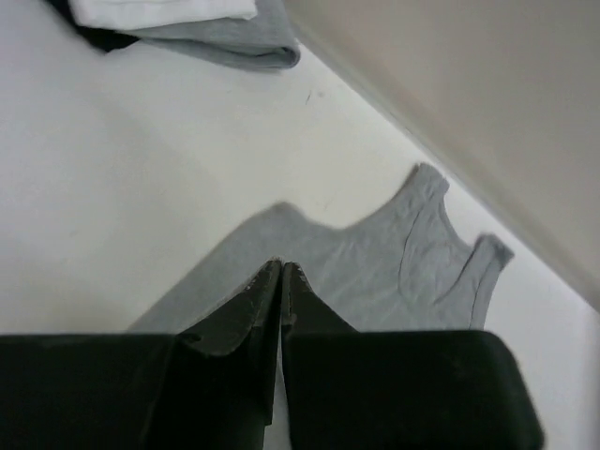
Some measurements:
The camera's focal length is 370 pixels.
Does the spot at column 327, row 206 sit beyond the 970 millimetres mark from the camera?
Answer: no
Would the spot at column 63, row 293 be farther from the viewpoint than the spot at column 225, row 206?
Answer: no
distance the spot at column 225, row 206 and the spot at column 536, row 133
In millimetres, please.
Answer: about 385 millimetres
Checking: how far is the spot at column 235, row 90 from my camera right now (millimetres)?
Answer: about 391 millimetres
